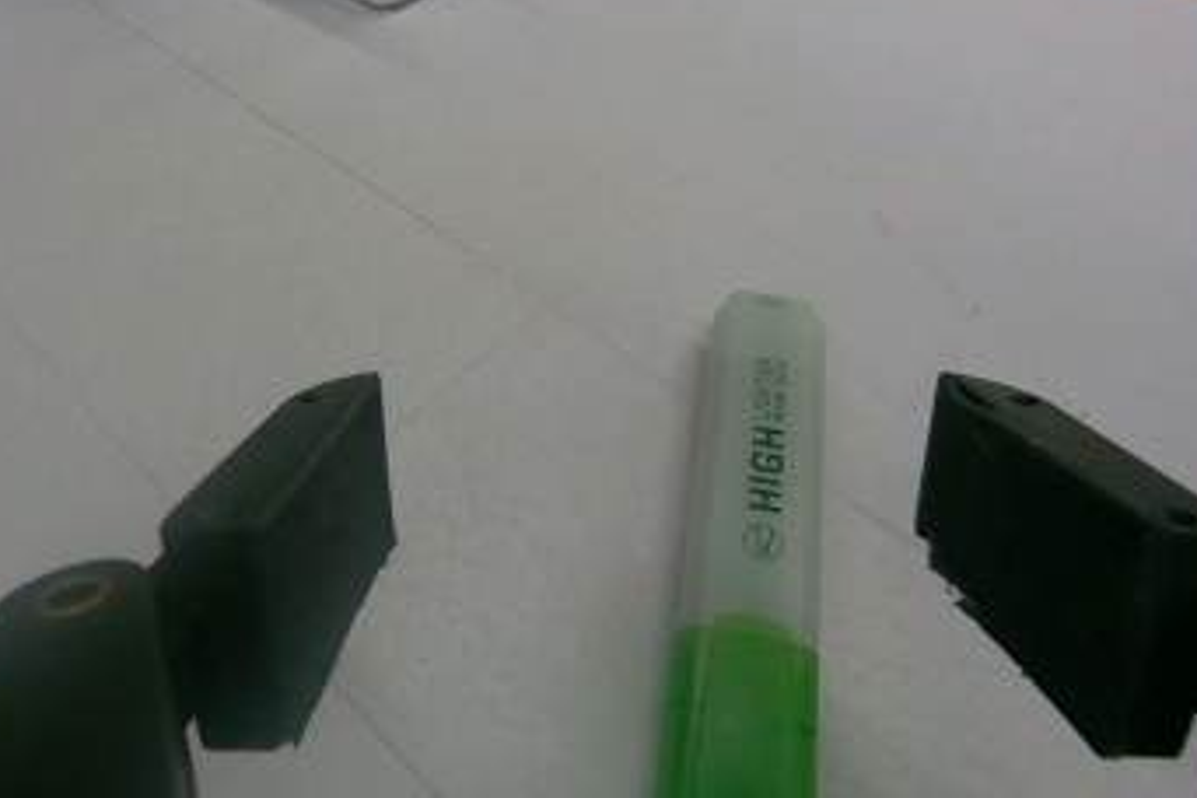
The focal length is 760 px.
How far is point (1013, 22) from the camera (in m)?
0.290
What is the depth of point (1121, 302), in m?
0.202
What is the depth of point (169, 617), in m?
0.065
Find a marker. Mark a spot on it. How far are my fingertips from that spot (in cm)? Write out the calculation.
Where the fingertips would meet: pixel (647, 421), depth ≈ 11.2 cm
Marker: pixel (747, 572), depth ≈ 13.5 cm
Forward = object depth - fingertip depth = 13.5 - 11.2 = 2.3 cm
Right of the fingertips ≈ 2.0 cm
Down from the fingertips ≈ 2.8 cm
Total distance = sqrt(forward^2 + right^2 + down^2) = sqrt(2.3^2 + 2.0^2 + 2.8^2) = 4.1 cm
